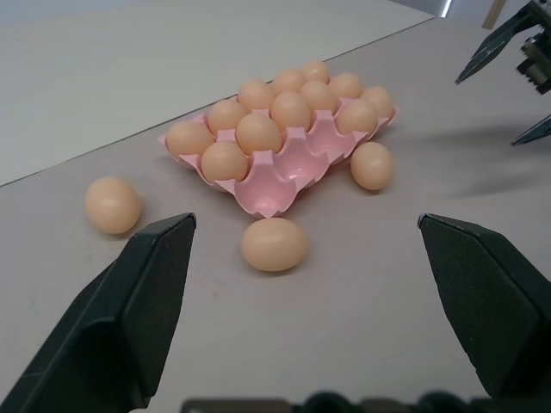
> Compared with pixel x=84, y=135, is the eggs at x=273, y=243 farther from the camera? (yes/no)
No
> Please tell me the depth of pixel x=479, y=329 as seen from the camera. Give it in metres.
0.074 metres
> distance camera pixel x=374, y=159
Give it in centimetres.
29.5 centimetres
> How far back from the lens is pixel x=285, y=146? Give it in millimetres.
302 millimetres
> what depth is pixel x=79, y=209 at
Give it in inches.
10.5 inches
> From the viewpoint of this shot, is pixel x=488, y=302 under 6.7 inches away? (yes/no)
Yes
